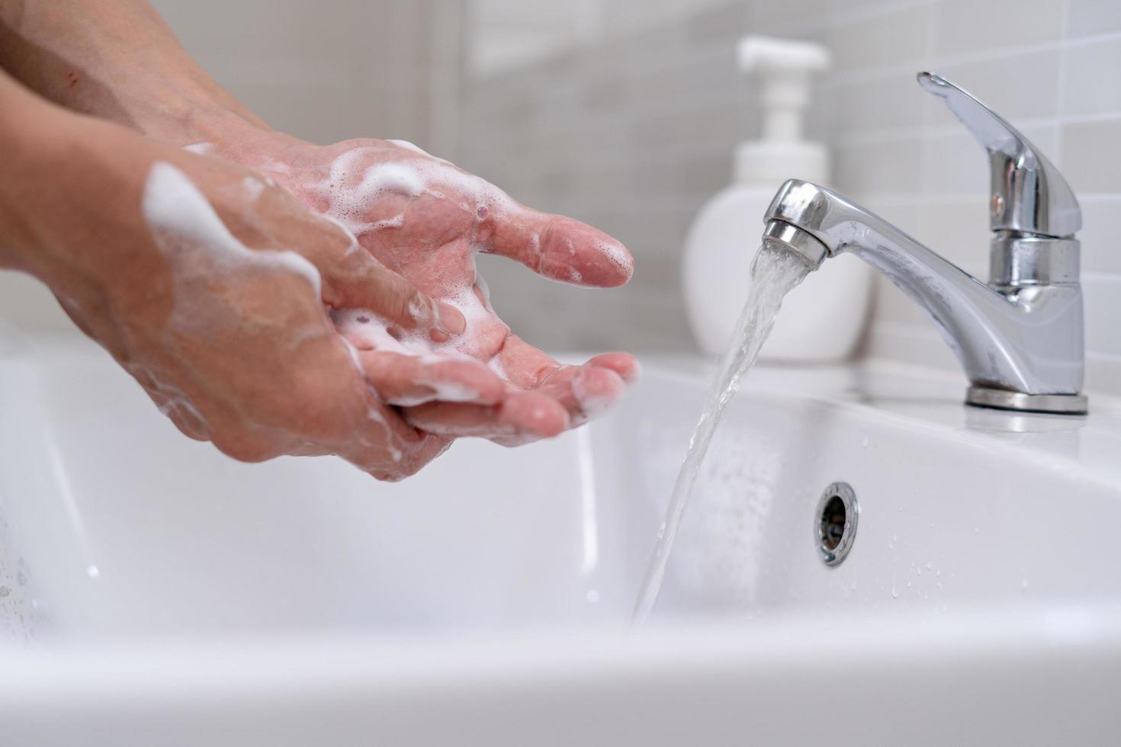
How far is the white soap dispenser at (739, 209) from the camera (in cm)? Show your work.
Edge pixels: (778, 38), (776, 361)
Physical size ≈ 25.3 cm
Apparent size = √((778 − 776)² + (361 − 38)²) = 323 px
Focal length ≈ 1080 px
Depth = focal length × physical size / apparent size = 1080 × 25.3 / 323 = 84.6 cm
